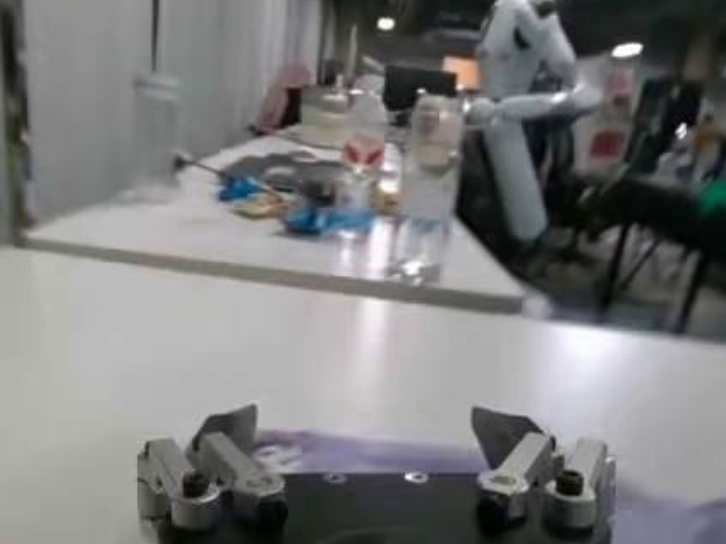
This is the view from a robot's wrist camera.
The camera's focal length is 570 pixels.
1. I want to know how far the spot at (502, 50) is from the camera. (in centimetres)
210.2
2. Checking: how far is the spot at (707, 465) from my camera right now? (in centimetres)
36.6
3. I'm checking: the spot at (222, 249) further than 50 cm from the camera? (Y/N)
Y
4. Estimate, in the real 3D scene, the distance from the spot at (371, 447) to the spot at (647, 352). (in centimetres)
33.0
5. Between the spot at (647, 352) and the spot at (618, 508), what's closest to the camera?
spot at (618, 508)
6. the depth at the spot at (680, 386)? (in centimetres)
47.6
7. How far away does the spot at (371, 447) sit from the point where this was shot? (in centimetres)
33.2
